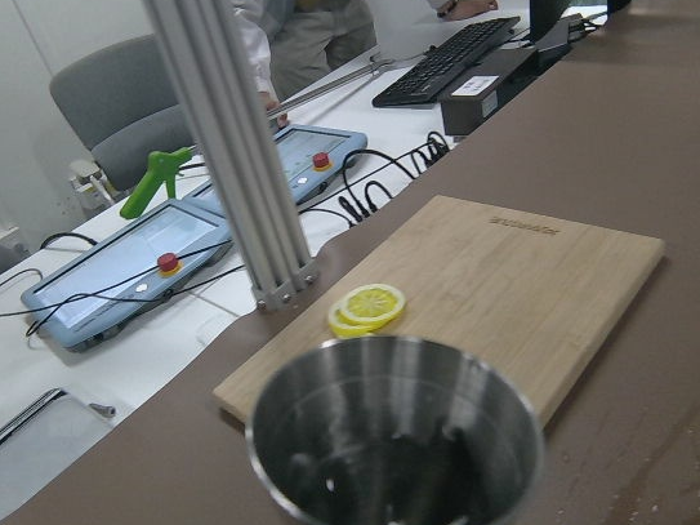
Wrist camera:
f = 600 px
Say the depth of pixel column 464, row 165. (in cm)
74.0
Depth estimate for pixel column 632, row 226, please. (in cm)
57.0
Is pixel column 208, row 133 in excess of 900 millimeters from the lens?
nope
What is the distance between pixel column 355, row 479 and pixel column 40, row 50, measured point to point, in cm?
232.3
